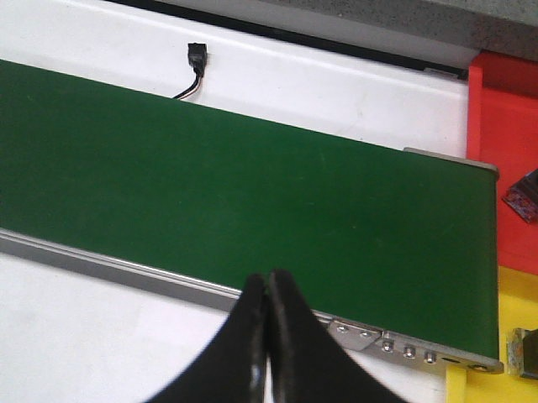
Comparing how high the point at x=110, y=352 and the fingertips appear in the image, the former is lower.
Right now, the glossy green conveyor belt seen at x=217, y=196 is 207 millimetres from the gripper tips.
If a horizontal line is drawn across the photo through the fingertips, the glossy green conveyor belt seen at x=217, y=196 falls above it.
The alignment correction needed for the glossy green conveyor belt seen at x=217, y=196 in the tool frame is 42 millimetres to the left and 44 millimetres down.
